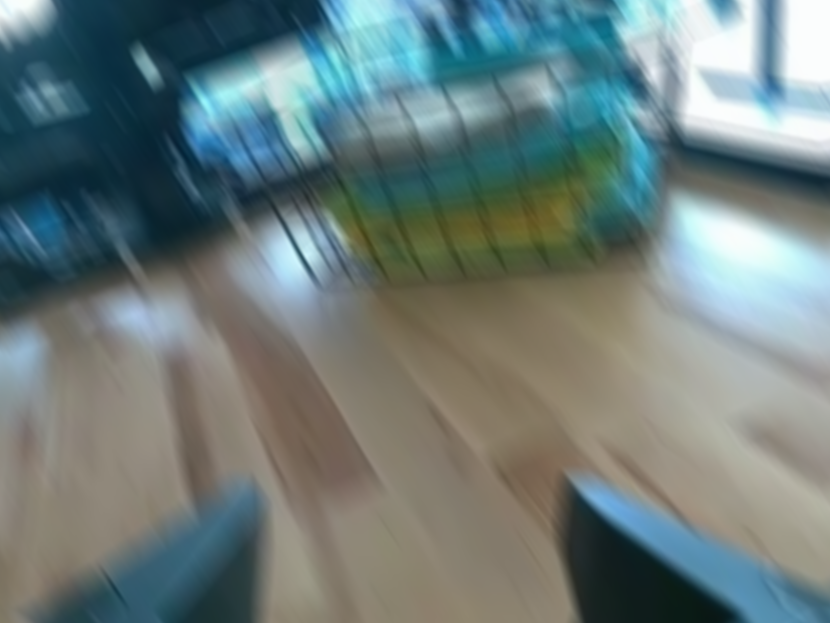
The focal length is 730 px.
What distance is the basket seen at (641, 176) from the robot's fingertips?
16.6 in
